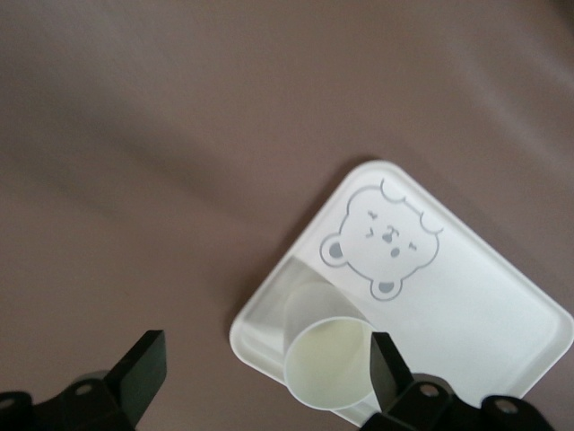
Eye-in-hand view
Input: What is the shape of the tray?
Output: The tray is rectangular with rounded corners.
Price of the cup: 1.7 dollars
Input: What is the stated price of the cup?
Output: 1.7 dollars
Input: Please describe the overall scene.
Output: A white tray decorated with a line drawing of a bear's face rests on a plain brown surface, with a pale cup on it. Two black gripper fingers are visible along the lower edge of the view.
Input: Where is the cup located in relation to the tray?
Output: The cup is on the tray, close to one of its edges.
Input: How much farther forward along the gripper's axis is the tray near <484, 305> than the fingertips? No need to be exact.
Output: 178 millimetres
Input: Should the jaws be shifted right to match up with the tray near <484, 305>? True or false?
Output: true
